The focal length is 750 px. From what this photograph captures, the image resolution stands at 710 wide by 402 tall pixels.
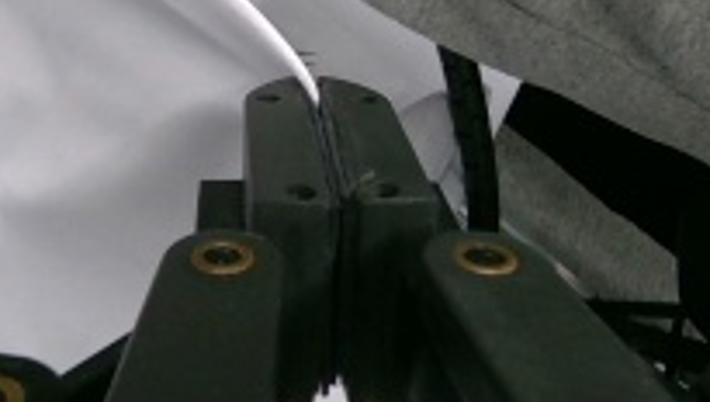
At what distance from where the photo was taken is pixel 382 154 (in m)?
0.094

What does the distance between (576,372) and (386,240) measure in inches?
1.07

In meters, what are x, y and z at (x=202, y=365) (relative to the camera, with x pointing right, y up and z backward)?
(-0.012, -0.013, -0.059)

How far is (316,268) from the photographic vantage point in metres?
0.083

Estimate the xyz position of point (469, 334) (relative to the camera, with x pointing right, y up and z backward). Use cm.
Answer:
(0.9, -1.1, -6.7)

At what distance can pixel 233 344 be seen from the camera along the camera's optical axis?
62 millimetres

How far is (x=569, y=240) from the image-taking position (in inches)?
53.37

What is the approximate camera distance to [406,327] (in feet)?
0.279

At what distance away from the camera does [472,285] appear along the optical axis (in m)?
0.073

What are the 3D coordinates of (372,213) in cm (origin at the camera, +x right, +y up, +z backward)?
(0.2, -0.1, -8.3)

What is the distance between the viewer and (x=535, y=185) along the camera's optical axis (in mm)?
1359

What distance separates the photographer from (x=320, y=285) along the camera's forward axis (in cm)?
8.4

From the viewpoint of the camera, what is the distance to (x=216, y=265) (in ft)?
0.235
